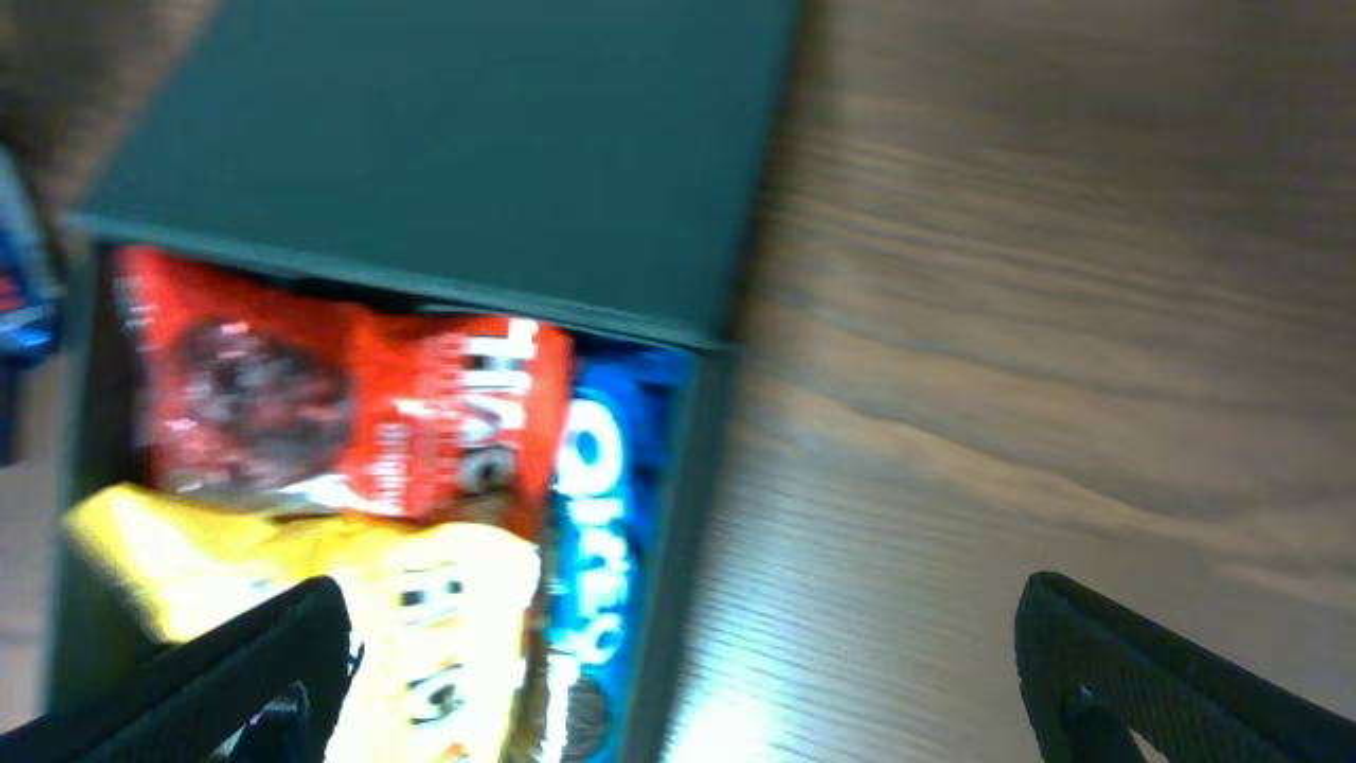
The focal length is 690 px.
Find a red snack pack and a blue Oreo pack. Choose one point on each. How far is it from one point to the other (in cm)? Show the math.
Red snack pack: at (331, 405), depth ≈ 22.8 cm
Blue Oreo pack: at (615, 444), depth ≈ 21.6 cm
Gap in the image plane ≈ 9.6 cm
Depth gap = 22.8 - 21.6 = 1.2 cm
Straight-line distance = √(gap in the image plane² + depth gap²) = √(9.6² + 1.2²) = 9.7 cm
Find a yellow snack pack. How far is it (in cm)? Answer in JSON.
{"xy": [435, 581], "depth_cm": 20.5}
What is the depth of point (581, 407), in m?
0.215
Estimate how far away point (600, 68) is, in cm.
20.5
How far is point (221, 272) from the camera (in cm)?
22.6
